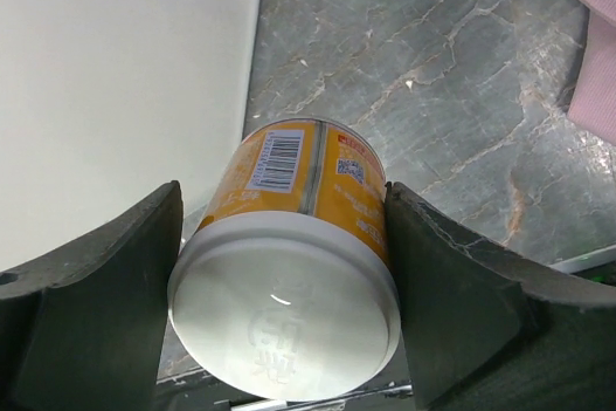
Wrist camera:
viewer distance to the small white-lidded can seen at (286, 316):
0.119 m
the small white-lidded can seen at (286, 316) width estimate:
0.058 m
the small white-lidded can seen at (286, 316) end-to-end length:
0.090 m
